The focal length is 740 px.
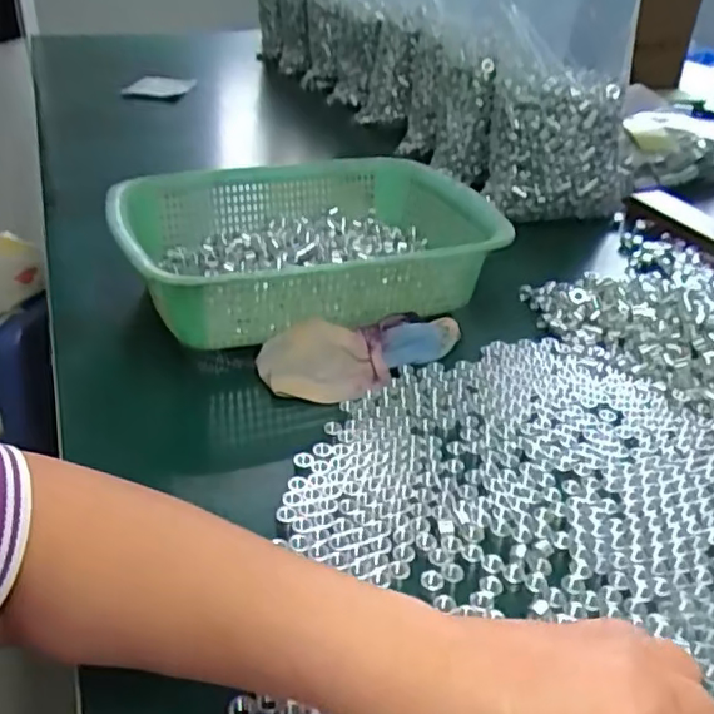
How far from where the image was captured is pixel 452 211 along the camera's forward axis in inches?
28.03

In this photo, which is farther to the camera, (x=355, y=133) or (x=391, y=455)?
(x=355, y=133)

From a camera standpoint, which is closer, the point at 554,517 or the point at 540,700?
the point at 540,700

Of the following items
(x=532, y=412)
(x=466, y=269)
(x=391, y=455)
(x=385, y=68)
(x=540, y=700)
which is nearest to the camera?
(x=540, y=700)

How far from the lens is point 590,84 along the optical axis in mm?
711

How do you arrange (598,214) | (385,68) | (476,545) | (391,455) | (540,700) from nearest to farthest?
(540,700) → (476,545) → (391,455) → (598,214) → (385,68)

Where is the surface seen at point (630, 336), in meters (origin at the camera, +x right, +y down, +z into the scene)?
(0.215, -0.016, 0.586)

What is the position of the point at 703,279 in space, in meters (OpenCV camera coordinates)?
(0.312, -0.069, 0.670)

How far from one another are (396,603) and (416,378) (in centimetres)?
26.6

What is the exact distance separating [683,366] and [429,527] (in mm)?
255

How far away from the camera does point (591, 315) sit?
610 millimetres

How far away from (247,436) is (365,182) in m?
0.29

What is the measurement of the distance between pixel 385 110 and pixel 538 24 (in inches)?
13.52

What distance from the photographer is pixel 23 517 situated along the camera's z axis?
29.8 cm

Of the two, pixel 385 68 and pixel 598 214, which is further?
pixel 385 68

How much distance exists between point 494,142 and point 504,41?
0.12 meters

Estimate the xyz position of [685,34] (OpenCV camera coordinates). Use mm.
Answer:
(507, -497, 1147)

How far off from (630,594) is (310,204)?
48.5 centimetres

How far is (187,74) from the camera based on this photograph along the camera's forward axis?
49.61 inches

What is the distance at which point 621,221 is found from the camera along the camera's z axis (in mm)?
791

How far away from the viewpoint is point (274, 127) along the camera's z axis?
1.31m

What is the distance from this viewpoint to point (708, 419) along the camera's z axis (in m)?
0.51

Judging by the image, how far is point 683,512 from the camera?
437 mm
